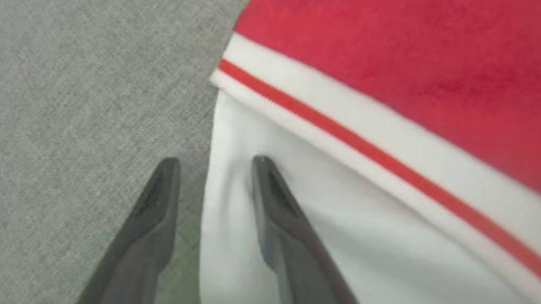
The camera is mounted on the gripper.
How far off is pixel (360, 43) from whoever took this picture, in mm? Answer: 94 mm
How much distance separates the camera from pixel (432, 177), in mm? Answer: 88 mm
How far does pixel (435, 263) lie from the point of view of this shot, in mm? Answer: 88 mm
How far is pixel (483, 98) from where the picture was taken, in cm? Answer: 8.6 cm
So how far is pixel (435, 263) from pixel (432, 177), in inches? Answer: 0.8 in
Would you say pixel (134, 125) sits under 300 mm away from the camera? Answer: yes
